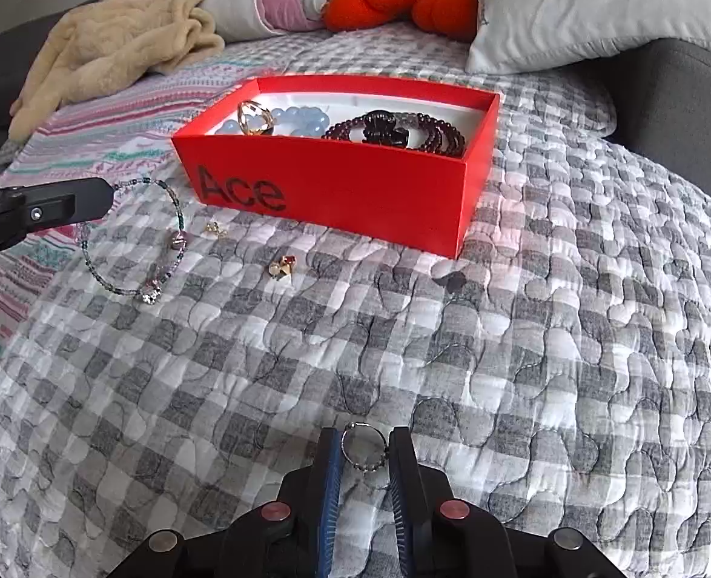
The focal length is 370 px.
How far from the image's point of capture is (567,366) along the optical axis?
140mm

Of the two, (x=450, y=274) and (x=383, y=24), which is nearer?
(x=450, y=274)

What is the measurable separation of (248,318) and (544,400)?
139mm

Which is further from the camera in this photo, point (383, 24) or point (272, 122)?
point (383, 24)

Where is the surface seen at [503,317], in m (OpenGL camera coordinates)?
(0.067, -0.012, -0.159)

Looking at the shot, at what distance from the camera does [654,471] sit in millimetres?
103

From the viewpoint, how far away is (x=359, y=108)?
0.230 m

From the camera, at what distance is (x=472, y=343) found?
152 mm

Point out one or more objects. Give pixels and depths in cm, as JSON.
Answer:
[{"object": "grey-and-white checked quilt", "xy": [438, 329], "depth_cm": 16.0}]

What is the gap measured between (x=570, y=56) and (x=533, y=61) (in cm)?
4.9

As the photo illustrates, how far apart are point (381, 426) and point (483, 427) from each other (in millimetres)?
39

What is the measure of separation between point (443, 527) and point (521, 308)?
0.119m

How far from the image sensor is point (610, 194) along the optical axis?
21.5 centimetres

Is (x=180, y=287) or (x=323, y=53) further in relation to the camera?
(x=323, y=53)

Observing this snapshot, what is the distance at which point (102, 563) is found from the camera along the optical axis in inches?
3.86

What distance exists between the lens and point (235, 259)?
0.204m

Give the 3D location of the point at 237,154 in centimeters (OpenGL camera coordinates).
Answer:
(-6.6, 7.8, -19.4)

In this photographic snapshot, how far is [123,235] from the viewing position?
0.778ft
